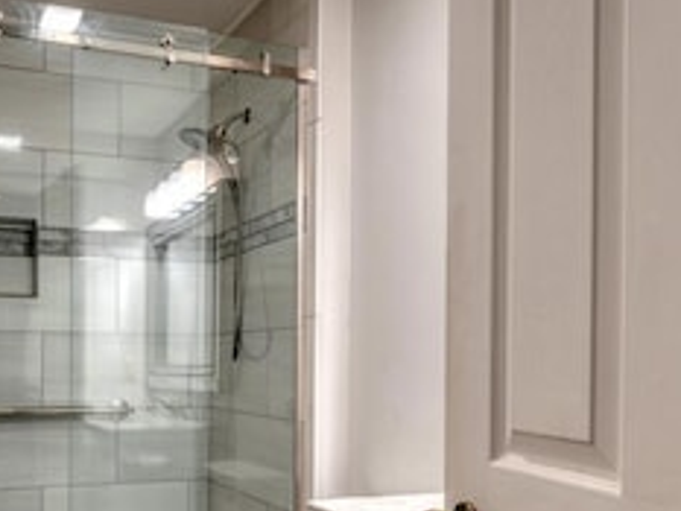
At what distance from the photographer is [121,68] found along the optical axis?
2.47m

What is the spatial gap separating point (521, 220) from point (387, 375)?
1.33 metres

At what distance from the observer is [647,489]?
0.71 metres

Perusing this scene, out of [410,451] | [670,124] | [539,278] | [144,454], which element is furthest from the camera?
[144,454]

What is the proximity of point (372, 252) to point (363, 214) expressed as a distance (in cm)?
13

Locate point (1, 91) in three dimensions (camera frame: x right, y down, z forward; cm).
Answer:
(-100, -47, 228)

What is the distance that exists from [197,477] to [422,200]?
3.78 ft

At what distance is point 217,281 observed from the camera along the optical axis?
2.59 meters

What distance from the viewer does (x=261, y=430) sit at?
246 cm

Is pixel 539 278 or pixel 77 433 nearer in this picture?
pixel 539 278

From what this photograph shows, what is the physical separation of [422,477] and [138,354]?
1.00 m

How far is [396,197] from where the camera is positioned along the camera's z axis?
224 cm

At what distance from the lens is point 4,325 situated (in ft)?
7.46

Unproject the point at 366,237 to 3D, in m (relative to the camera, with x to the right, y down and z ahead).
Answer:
(0.06, -0.04, 2.35)

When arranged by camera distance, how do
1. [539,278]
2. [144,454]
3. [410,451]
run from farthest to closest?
1. [144,454]
2. [410,451]
3. [539,278]

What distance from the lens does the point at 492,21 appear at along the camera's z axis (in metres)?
1.00

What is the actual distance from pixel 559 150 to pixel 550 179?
30 mm

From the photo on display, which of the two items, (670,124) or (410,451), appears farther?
(410,451)

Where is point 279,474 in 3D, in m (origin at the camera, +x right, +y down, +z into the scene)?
(-0.20, 0.69, 2.41)

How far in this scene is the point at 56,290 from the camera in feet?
7.78

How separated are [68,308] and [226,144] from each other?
743 mm

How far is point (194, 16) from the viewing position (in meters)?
3.00
